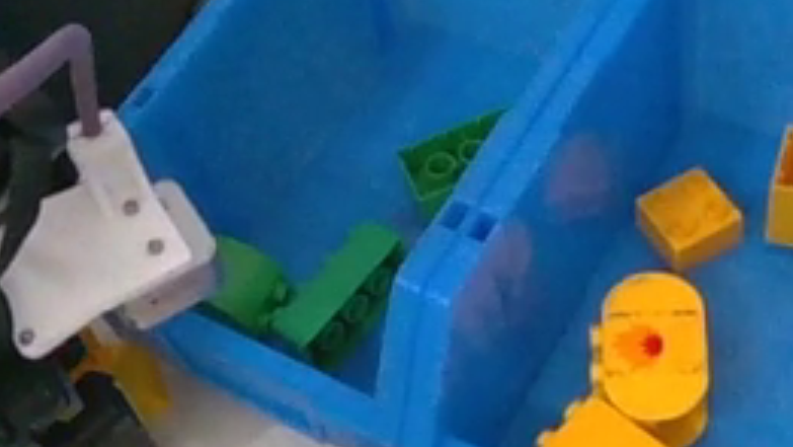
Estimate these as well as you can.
Should the robot plan a wider path for the yellow-orange lego near (654, 332) than for the blue bin near (755, 25)? no
If you could just squeeze the yellow-orange lego near (654, 332) through an opening, would the blue bin near (755, 25) make it through that same opening? no
